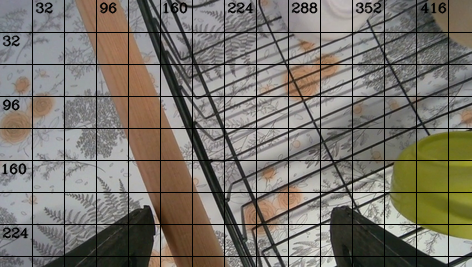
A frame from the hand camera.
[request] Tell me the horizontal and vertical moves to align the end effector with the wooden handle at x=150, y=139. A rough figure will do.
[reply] 4 cm to the left, 3 cm up
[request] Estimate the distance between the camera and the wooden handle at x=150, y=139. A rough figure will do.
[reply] 10 cm
